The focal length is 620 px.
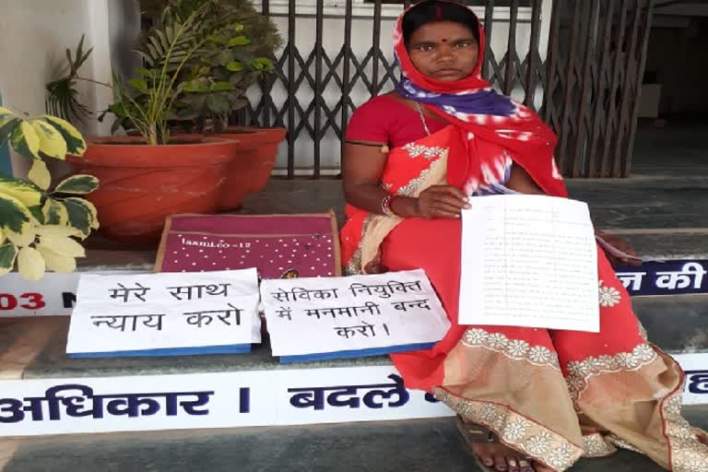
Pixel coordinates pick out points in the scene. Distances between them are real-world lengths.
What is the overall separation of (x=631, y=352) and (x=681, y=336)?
403 mm

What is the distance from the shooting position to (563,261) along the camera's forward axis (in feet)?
3.98

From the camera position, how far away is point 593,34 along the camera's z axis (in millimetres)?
3311

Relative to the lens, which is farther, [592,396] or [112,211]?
[112,211]

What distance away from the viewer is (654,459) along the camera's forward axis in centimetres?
121

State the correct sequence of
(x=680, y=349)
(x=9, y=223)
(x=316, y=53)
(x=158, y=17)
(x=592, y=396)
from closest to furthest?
(x=9, y=223)
(x=592, y=396)
(x=680, y=349)
(x=158, y=17)
(x=316, y=53)

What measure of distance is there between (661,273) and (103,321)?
60.0 inches

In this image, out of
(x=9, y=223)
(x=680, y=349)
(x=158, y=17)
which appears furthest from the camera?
(x=158, y=17)

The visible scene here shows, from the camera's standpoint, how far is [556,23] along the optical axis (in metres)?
3.28

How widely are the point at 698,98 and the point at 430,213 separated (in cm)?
1254

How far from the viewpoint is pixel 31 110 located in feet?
6.10

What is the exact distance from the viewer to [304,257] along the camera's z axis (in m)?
1.68

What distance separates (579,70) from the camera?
3357 millimetres

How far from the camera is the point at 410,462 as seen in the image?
125 cm

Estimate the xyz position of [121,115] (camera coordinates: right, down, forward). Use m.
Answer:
(-0.73, -0.38, 1.94)

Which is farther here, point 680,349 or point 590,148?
point 590,148

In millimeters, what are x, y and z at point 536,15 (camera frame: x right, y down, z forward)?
(966, -1165, 3256)

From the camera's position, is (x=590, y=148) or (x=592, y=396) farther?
(x=590, y=148)

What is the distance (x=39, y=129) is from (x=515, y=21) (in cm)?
281

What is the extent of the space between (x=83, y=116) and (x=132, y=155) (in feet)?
3.05

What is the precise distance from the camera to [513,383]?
1.21 metres

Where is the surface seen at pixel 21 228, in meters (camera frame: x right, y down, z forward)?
(-0.57, -0.01, 1.06)

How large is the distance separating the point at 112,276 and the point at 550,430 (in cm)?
107
